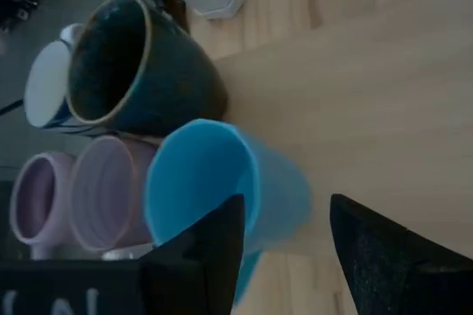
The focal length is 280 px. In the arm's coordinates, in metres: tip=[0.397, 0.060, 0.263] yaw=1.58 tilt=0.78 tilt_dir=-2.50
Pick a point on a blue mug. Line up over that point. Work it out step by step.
Blue mug: at (207, 189)
Where the gripper would land: (362, 220)
Error right in the image ≈ -0.095 m
Error up in the image ≈ 0.024 m
Image right, in the arm's axes = (cos(yaw), sin(yaw)) = (cos(1.58), sin(1.58)) = (-0.009, 1.000)
Image up, in the arm's axes = (-sin(yaw), cos(yaw)) = (-1.000, -0.009)
Move = error right × image right + error up × image up = -0.095 × (-0.009, 1.000) + 0.024 × (-1.000, -0.009) = (-0.023, -0.095) m
New position = tip + move = (0.397, 0.060) + (-0.023, -0.095) = (0.374, -0.035) m
Length of the move = √((-0.023)² + (-0.095)²) = 0.098 m
Lined up already (within 0.02 m)? 0.098 ≥ 0.02, so no
